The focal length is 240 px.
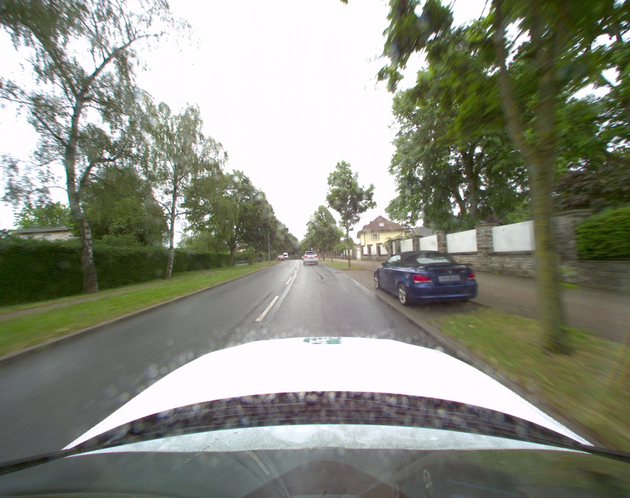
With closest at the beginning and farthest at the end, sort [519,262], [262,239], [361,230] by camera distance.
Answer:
1. [519,262]
2. [262,239]
3. [361,230]

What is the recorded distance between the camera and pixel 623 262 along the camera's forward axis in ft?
18.9

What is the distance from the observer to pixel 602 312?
14.5ft

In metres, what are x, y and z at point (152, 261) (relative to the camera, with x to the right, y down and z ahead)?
(-13.47, 1.12, 19.03)

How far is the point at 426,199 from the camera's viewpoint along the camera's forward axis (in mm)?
22234

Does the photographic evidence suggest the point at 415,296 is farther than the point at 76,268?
No

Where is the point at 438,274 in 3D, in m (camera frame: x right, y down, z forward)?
(2.79, 0.64, 5.54)

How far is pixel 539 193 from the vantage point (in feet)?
10.5

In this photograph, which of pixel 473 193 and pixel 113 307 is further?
pixel 473 193

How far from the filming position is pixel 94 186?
11.3 meters

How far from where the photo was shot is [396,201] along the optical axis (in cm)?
2380

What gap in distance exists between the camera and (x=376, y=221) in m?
61.5

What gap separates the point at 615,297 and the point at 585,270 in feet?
4.65

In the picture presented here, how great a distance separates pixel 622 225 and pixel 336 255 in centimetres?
5401

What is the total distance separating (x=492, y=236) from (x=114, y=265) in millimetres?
21316

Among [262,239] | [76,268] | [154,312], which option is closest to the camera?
[154,312]

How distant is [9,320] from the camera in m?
5.40

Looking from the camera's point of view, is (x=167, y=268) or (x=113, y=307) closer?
(x=113, y=307)

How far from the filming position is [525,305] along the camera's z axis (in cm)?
519

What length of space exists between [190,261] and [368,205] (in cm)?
2028

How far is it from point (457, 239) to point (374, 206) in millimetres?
8346

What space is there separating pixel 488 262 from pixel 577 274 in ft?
11.0

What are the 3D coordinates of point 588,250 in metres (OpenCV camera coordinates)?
(7.48, 0.07, 6.56)
